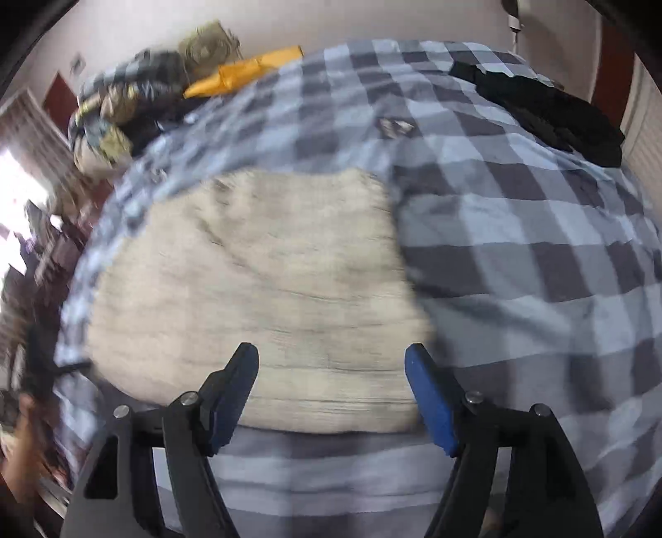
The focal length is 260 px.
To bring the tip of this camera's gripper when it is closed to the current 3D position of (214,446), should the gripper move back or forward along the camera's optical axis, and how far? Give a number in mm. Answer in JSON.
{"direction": "back", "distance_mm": 70}

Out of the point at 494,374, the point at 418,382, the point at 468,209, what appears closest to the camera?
the point at 418,382

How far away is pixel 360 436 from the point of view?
0.737 feet

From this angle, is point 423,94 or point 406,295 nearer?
point 406,295

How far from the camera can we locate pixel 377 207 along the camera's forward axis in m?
0.301

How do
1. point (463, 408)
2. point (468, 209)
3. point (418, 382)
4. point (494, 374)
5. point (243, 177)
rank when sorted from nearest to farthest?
1. point (463, 408)
2. point (418, 382)
3. point (494, 374)
4. point (468, 209)
5. point (243, 177)

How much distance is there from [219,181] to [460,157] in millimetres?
405

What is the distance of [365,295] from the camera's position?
260mm

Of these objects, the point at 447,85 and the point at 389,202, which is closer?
the point at 389,202

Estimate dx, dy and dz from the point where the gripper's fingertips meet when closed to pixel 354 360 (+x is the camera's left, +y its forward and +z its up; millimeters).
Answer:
(-20, 103, -38)

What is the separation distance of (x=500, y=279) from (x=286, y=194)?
0.303 m

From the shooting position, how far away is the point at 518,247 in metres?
0.256

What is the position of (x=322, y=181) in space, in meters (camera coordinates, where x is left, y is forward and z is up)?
(0.013, 0.344, 0.143)

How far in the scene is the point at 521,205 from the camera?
276 mm

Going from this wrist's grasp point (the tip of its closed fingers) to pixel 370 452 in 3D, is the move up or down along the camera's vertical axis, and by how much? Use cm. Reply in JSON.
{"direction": "down", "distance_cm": 13.7}

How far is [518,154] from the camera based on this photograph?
1.013 feet

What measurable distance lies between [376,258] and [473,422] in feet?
0.730

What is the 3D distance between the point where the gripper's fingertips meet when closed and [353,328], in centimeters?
12.0

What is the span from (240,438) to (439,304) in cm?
27.6

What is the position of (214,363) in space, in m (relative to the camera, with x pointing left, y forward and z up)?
(0.137, 0.262, -0.094)

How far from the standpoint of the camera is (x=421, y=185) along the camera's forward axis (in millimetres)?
312

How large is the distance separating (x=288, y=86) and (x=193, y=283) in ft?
1.987

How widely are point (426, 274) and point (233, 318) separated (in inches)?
8.96

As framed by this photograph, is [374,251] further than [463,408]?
Yes

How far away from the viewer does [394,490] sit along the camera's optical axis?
0.185 m

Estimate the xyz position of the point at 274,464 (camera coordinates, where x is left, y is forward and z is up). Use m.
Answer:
(0.064, 0.226, -0.205)

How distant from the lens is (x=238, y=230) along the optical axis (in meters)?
0.340
